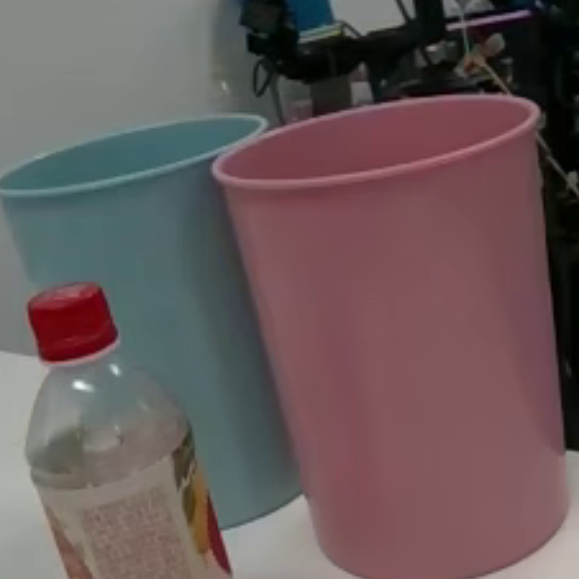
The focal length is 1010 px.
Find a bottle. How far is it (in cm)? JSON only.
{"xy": [139, 531], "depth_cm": 40.4}
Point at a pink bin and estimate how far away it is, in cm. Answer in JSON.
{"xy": [398, 331], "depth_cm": 46.4}
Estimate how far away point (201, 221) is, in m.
0.541
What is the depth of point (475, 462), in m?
0.499
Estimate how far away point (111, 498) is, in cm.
39.5
